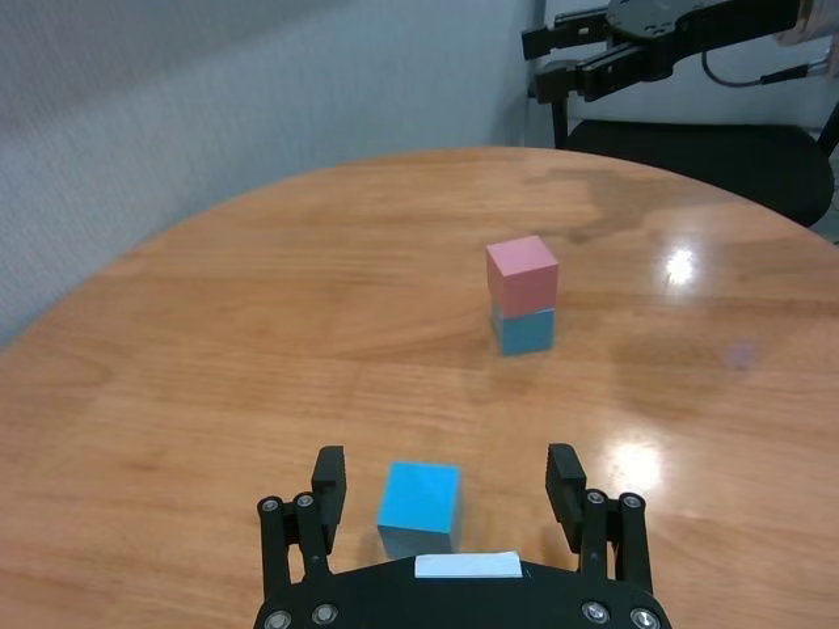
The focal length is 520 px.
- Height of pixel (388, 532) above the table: 24 millimetres
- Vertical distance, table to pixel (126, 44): 148 millimetres
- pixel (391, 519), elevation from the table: 30 millimetres
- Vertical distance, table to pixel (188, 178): 26 millimetres
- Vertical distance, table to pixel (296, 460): 0 millimetres
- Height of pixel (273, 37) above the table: 108 millimetres
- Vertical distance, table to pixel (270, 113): 40 millimetres
